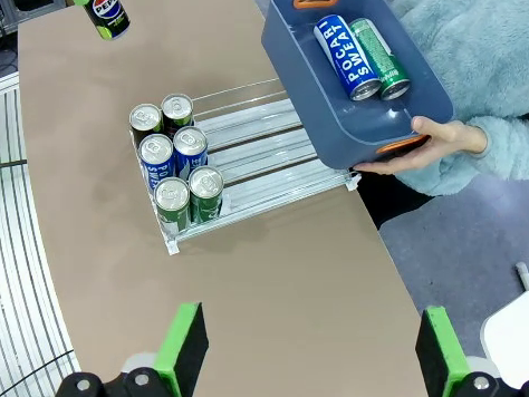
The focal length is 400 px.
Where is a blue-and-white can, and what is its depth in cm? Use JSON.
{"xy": [343, 55], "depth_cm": 56.8}
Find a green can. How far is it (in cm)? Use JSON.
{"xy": [378, 57], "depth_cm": 56.9}
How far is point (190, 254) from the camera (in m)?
0.666
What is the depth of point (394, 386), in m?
0.664
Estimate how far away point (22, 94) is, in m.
0.688
